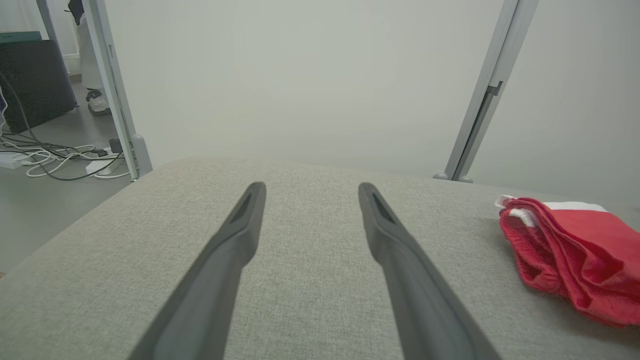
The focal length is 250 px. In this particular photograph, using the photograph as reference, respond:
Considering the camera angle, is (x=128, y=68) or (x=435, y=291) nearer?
(x=435, y=291)

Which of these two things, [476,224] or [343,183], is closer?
[476,224]

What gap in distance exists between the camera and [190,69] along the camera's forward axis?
0.68 m

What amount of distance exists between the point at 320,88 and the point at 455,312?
2.138 ft

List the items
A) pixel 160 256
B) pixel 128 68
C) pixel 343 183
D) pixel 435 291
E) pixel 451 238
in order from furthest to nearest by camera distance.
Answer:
pixel 128 68, pixel 343 183, pixel 451 238, pixel 160 256, pixel 435 291

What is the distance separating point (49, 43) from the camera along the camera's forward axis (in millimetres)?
1398

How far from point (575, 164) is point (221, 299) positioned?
0.94 metres

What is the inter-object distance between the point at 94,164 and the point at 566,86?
1735mm

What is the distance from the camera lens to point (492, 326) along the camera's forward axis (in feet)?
0.63

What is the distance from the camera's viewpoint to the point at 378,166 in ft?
2.41

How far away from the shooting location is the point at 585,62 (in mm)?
534

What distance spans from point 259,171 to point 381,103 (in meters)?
0.40

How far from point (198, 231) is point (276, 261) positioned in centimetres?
9.8

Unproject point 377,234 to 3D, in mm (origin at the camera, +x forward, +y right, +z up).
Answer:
(79, 18, -19)

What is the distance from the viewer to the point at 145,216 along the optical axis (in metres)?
0.29

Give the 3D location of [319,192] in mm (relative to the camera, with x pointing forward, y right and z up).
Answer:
(352, 0, -27)

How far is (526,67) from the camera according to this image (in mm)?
561

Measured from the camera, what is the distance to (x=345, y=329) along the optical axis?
0.19m

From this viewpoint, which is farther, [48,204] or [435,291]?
[48,204]

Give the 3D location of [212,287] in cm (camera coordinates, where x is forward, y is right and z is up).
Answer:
(6.3, -2.8, -2.9)

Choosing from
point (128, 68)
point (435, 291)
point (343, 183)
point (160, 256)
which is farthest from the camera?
point (128, 68)

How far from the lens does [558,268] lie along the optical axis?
0.649ft

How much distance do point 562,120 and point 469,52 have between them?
30.5 cm
